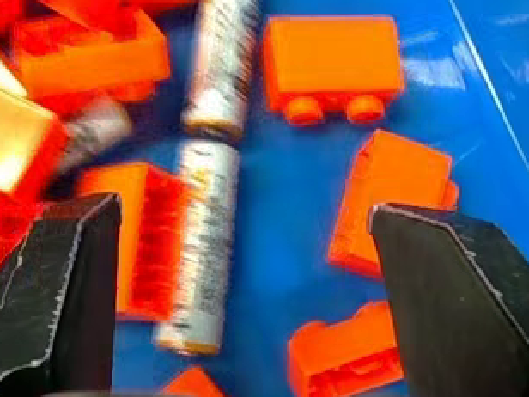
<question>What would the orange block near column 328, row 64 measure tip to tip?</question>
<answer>32 mm</answer>
